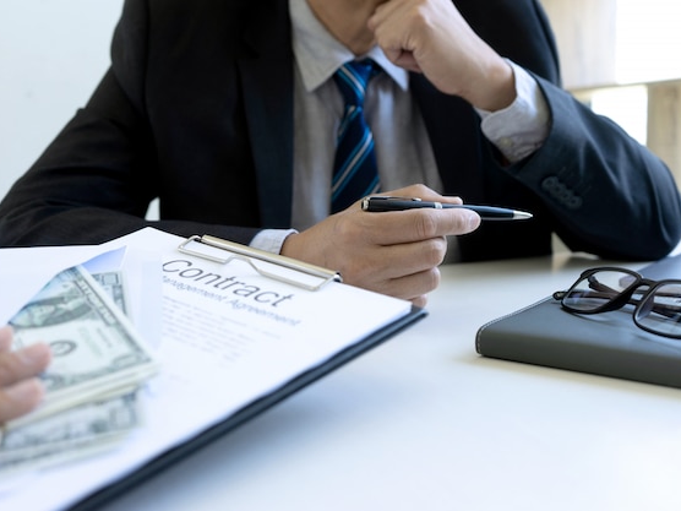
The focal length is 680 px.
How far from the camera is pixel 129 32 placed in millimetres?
1107

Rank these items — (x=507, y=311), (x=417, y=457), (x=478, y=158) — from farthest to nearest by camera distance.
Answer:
1. (x=478, y=158)
2. (x=507, y=311)
3. (x=417, y=457)

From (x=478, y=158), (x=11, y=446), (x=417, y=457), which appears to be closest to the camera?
(x=11, y=446)

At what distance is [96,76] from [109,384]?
5.69 feet

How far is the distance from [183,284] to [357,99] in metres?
0.70

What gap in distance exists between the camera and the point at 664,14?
2.01m

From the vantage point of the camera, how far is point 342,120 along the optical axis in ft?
3.73

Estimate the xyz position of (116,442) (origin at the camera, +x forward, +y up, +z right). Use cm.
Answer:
(31, -8, -10)

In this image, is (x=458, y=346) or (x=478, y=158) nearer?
(x=458, y=346)

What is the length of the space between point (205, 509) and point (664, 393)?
311 millimetres

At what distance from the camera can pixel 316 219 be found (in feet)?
3.72

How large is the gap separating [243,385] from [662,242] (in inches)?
31.3

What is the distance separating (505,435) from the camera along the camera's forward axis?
398 millimetres

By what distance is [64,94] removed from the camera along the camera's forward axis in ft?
5.95

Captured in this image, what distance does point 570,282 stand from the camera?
83cm

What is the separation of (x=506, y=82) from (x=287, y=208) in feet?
1.24

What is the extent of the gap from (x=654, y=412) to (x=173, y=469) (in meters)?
0.29

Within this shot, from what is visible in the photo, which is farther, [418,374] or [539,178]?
[539,178]

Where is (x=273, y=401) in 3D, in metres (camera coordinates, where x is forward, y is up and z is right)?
(0.36, -0.08, -0.04)

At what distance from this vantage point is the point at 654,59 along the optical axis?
2.03 meters

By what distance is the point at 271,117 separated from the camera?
1060 mm

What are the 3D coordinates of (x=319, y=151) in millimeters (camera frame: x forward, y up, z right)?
(1132, 174, -36)
